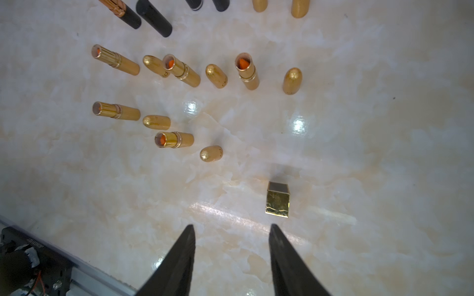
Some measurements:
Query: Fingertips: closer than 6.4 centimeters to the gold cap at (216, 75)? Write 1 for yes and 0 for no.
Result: 0
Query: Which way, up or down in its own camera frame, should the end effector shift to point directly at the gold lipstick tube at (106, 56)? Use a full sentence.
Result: To aim directly at the gold lipstick tube at (106, 56), the end effector must shift, in its own camera frame, up.
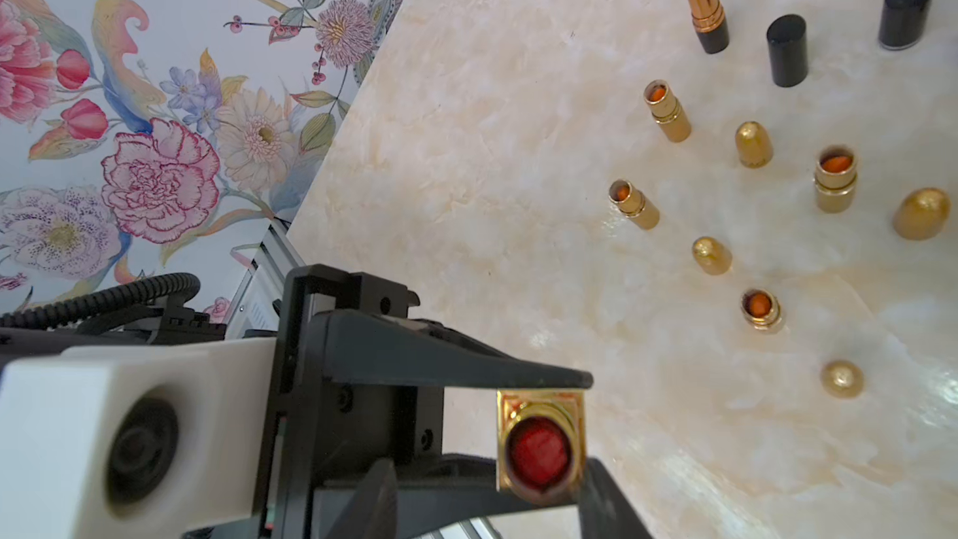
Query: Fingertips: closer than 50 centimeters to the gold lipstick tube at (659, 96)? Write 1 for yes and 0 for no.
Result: 1
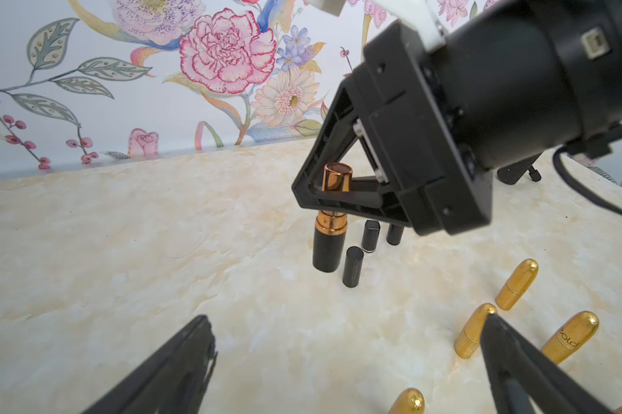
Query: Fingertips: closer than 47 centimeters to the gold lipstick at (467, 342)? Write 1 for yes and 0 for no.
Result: 1
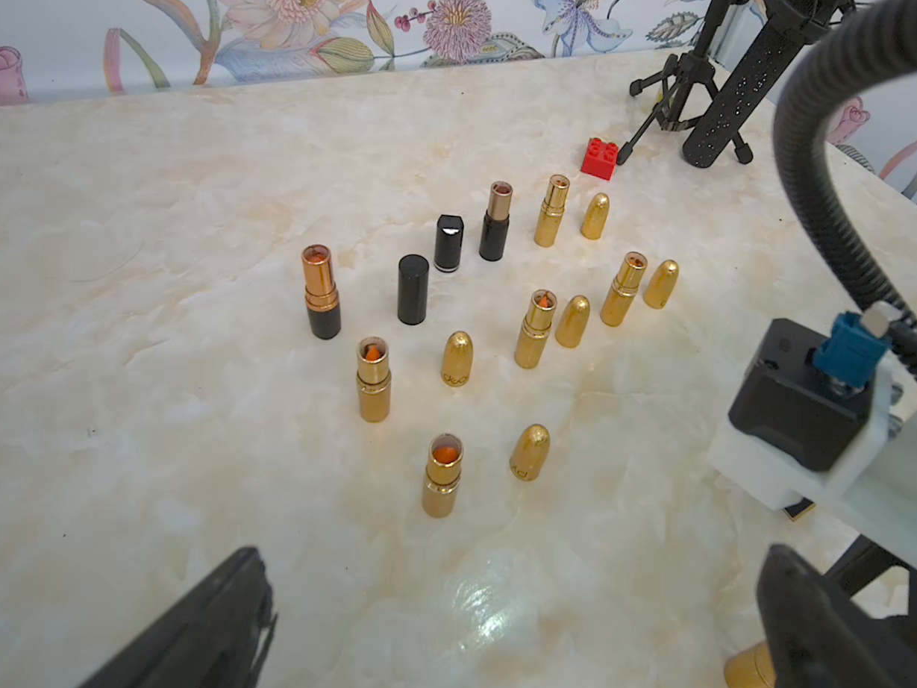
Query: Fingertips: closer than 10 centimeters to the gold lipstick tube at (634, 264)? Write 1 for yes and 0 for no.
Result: 0
